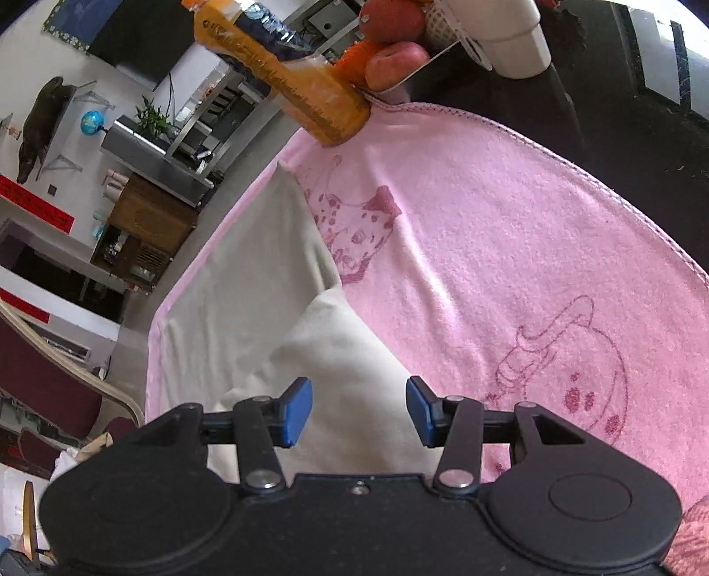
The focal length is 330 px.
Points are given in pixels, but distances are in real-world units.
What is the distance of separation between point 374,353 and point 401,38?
0.360 meters

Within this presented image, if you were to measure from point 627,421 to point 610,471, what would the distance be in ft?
0.358

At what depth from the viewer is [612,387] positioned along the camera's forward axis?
0.131 meters

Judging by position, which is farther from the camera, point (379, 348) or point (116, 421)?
point (116, 421)

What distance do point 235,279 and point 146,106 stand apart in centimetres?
217.3

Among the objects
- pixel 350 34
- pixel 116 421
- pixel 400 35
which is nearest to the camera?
pixel 400 35

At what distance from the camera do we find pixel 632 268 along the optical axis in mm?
142

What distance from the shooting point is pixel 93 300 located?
303.4cm

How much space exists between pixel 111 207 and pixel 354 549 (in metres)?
2.722

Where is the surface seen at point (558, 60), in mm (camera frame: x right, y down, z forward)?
(202, -255, 223)

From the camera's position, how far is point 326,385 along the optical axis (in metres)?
0.242

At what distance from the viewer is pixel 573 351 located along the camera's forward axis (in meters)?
0.152

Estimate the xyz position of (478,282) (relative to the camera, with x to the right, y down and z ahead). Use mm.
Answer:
(76, -16, 207)

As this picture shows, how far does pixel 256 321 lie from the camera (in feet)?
1.173

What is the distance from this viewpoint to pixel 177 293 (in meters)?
0.599

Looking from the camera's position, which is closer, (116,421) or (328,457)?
(328,457)

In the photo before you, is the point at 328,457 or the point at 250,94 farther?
the point at 250,94

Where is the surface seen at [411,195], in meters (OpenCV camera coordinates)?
(0.043, -0.097, 0.277)

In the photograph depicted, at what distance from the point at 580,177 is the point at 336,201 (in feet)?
0.809

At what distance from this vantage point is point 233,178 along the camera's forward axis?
1.945 metres

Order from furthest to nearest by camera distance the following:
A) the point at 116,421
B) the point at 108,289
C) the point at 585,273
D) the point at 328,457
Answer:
the point at 108,289, the point at 116,421, the point at 328,457, the point at 585,273

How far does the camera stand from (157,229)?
1.982 metres

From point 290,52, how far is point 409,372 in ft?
1.175
